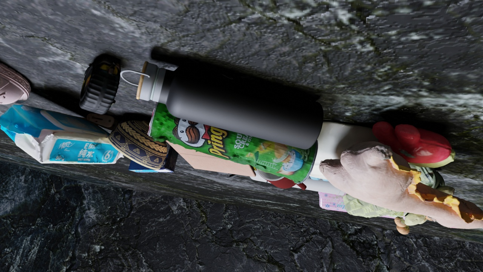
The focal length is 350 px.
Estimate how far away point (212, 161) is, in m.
0.661
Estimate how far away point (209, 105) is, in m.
0.372
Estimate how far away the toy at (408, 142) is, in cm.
46.1
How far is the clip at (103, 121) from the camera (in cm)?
66.9
